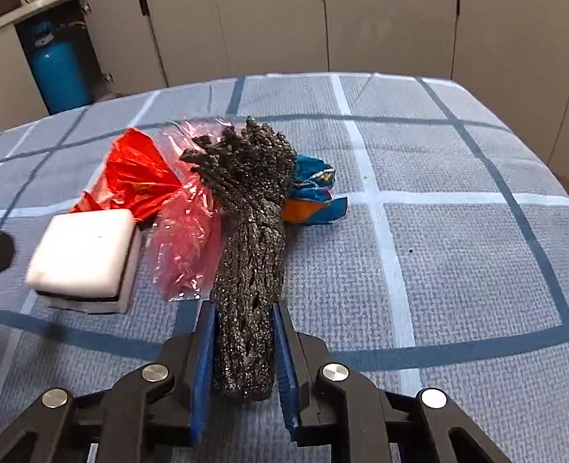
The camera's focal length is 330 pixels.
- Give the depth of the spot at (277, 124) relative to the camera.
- 26.7 cm
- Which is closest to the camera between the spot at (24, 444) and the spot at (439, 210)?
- The spot at (24, 444)
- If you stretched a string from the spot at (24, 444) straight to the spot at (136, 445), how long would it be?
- 2.7 cm
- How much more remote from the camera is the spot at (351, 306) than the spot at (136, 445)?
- 10.1 cm
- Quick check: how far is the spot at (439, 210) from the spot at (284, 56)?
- 107.6 cm
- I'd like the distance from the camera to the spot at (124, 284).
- 15.0 cm
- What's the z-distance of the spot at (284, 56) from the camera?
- 106.9 cm
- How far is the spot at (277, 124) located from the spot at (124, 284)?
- 18.2 cm
